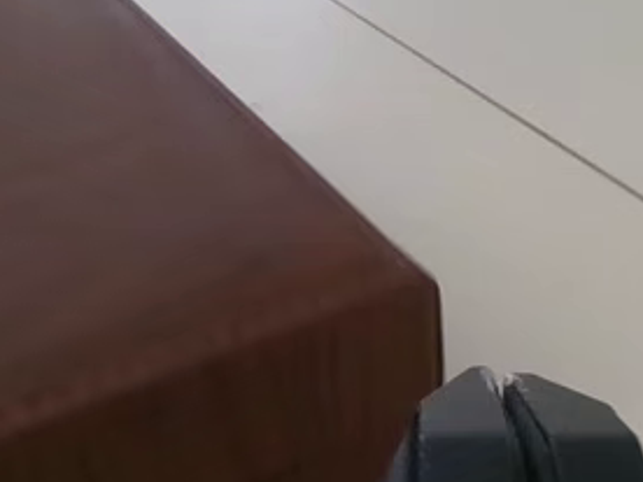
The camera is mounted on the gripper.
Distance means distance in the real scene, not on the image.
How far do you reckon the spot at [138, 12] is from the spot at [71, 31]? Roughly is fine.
21 mm
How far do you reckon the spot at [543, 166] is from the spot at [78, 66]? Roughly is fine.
155 mm
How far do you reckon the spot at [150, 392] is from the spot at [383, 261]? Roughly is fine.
41 mm
